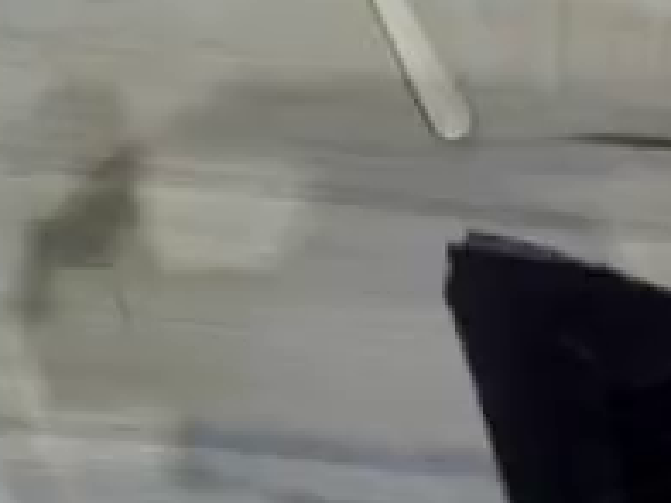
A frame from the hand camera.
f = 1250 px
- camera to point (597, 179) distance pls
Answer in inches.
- approximately 17.6 inches
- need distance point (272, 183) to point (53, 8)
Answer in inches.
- approximately 3.8 inches
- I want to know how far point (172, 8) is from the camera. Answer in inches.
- approximately 16.5 inches
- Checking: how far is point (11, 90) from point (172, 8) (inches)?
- approximately 2.4 inches
